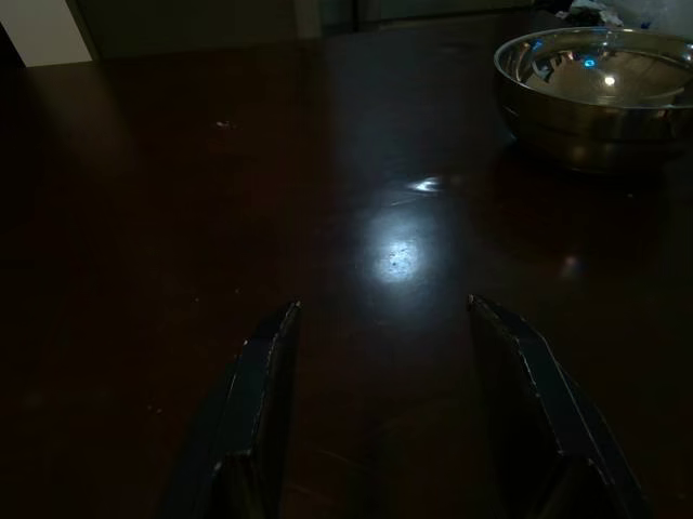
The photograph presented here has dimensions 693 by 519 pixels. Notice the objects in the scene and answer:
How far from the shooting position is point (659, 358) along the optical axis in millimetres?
203

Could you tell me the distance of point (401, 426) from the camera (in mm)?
186

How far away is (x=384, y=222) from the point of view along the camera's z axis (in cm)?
29.1

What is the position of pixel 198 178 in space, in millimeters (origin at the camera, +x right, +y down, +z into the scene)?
(-119, -63, 347)

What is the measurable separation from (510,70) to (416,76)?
0.564 feet

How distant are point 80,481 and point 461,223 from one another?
0.784 feet

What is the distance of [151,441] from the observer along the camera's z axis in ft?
0.617

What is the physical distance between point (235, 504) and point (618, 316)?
0.219 metres

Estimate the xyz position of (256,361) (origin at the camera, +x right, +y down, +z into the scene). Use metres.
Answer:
(-0.017, 0.019, 0.082)

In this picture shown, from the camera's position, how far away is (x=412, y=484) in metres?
0.169

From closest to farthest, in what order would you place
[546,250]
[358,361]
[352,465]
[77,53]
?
1. [352,465]
2. [358,361]
3. [546,250]
4. [77,53]

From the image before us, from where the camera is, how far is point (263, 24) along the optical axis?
962mm

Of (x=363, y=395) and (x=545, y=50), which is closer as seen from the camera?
(x=363, y=395)

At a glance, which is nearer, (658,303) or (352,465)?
(352,465)

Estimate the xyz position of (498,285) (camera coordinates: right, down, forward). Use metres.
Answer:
(0.082, 0.015, 0.242)

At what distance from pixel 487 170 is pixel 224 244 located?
19.8 cm

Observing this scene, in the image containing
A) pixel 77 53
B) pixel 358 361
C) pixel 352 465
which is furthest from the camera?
pixel 77 53

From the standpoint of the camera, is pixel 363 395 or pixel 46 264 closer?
pixel 363 395

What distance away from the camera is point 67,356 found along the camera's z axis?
0.224m

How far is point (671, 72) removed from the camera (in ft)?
1.062

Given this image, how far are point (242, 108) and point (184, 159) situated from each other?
107 mm

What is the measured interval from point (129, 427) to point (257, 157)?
238 millimetres

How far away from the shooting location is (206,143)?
0.395 m
